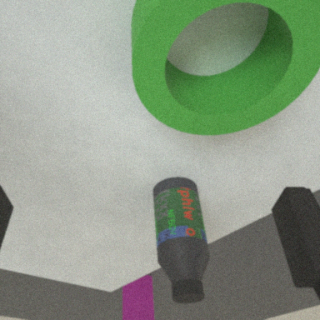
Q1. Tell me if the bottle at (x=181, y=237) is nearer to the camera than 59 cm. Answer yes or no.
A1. yes

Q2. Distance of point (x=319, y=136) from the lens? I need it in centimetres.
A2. 31.5 cm

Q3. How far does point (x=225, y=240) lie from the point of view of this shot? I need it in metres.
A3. 2.573 m

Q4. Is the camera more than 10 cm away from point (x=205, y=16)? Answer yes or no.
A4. yes

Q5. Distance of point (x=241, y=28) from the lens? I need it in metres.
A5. 0.221 m

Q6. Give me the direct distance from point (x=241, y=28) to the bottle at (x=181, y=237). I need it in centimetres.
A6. 19.0 cm

